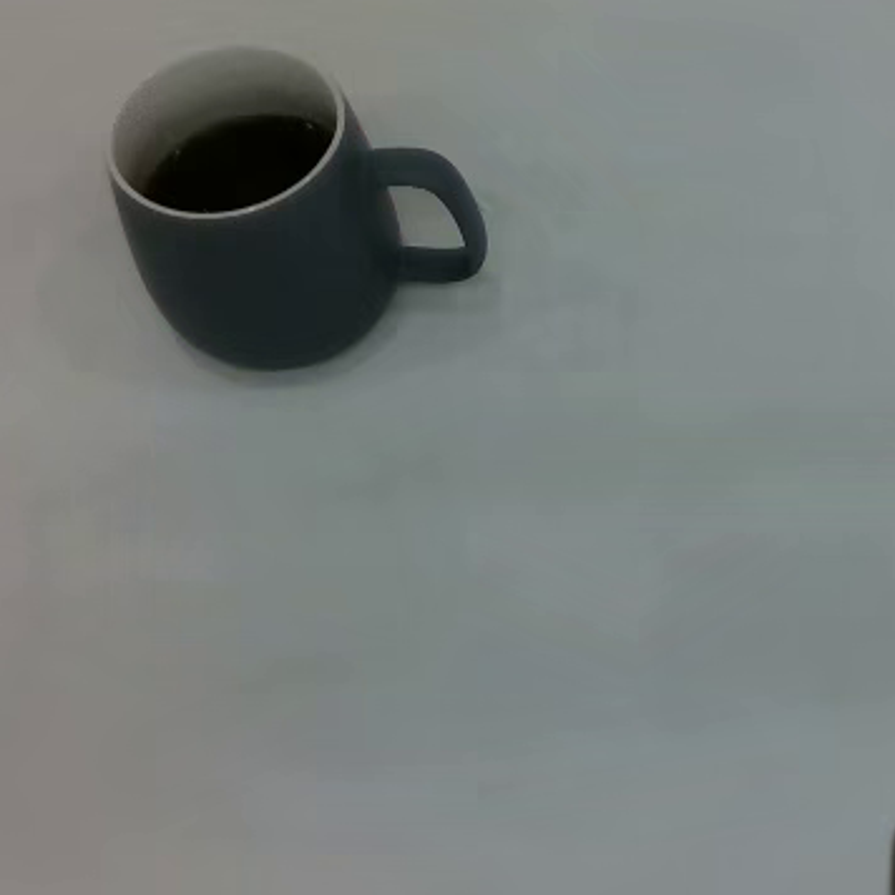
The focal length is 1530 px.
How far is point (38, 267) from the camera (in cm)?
60.6
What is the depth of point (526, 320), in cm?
59.5
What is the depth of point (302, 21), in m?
0.675
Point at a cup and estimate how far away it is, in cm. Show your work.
Location: (265, 242)
Edge pixels: (199, 54), (365, 335)
Apparent size = sqrt((365 - 199)^2 + (335 - 54)^2) = 326 px
Physical size: about 11.6 cm
Distance = focal length * physical size / apparent size = 1530 * 11.6 / 326 = 54.4 cm
